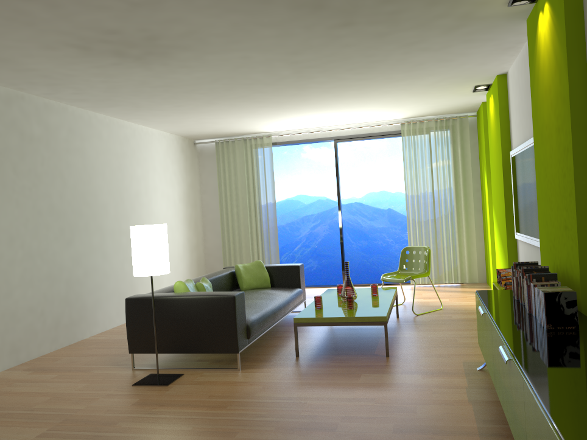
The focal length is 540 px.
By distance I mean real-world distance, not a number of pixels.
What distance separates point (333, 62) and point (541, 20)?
188 cm

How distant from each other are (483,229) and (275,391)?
5.55 meters

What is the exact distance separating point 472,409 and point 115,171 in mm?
5245

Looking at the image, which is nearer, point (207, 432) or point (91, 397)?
point (207, 432)

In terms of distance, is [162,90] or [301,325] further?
[162,90]

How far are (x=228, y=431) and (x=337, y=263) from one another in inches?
473

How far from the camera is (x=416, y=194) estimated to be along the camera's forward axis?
8.44 m

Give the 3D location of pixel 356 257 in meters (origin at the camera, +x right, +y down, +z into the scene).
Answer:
(1.75, 1.03, 15.01)

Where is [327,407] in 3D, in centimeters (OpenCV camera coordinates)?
(22, 121, 347)

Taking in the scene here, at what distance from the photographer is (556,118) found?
134 inches

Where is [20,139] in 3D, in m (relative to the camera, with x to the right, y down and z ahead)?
(-2.68, -0.79, 5.30)

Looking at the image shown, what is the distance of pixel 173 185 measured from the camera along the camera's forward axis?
8.46 metres

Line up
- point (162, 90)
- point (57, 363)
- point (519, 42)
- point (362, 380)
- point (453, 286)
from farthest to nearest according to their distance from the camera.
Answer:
point (453, 286) > point (162, 90) > point (57, 363) > point (519, 42) > point (362, 380)

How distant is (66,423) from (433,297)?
5088mm

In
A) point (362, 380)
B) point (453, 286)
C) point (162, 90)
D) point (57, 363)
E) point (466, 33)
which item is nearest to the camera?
point (362, 380)

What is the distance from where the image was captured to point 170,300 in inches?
179

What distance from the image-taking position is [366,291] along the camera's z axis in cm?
601

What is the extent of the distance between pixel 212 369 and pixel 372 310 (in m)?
1.48

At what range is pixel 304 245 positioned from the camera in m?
15.1

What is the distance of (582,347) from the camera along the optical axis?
241 cm

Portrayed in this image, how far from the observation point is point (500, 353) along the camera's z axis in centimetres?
276

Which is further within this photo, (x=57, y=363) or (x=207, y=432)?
(x=57, y=363)

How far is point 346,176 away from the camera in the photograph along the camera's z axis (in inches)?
591
